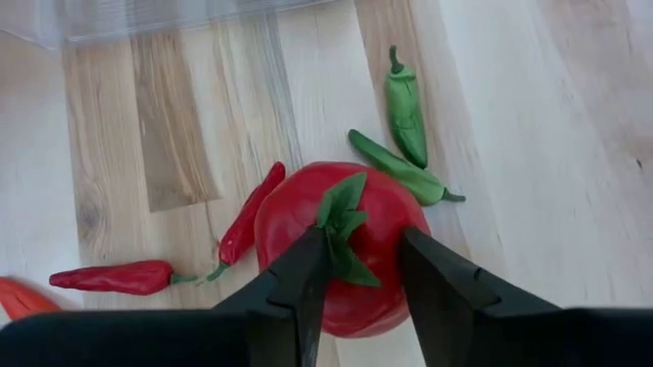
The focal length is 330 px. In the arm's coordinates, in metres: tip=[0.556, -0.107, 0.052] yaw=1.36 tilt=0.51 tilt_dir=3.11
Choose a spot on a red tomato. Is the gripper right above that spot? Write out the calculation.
Red tomato: at (365, 310)
Where the gripper would land: (362, 241)
Offset right in the image: about 0.000 m
Offset up in the image: about -0.020 m
Image right, in the arm's axes = (cos(yaw), sin(yaw)) = (cos(1.36), sin(1.36)) = (0.209, 0.978)
Image up, in the arm's axes = (-sin(yaw), cos(yaw)) = (-0.978, 0.209)
Move = offset right * image right + offset up * image up = 0.000 * (0.209, 0.978) + (-0.020) * (-0.978, 0.209) = (0.020, -0.004) m
Goal = tip + move = (0.556, -0.107) + (0.020, -0.004) = (0.576, -0.111) m
Length of the move = sqrt(0.020^2 + (-0.004)^2) = 0.02040 m
Lined up (within 0.02 m)? 0.02040 >= 0.02, so no
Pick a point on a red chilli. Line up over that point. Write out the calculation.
Red chilli: at (237, 243)
Where the gripper would land: (362, 241)
Offset right in the image: about -0.059 m
Offset up in the image: about -0.002 m
Image right, in the arm's axes = (cos(yaw), sin(yaw)) = (cos(1.36), sin(1.36)) = (0.209, 0.978)
Image up, in the arm's axes = (-sin(yaw), cos(yaw)) = (-0.978, 0.209)
Move = offset right * image right + offset up * image up = -0.059 * (0.209, 0.978) + (-0.002) * (-0.978, 0.209) = (-0.010, -0.058) m
Goal = tip + move = (0.556, -0.107) + (-0.010, -0.058) = (0.546, -0.165) m
Length of the move = sqrt((-0.010)^2 + (-0.058)^2) = 0.059 m
Lined up already (within 0.02 m)? 0.059 >= 0.02, so no
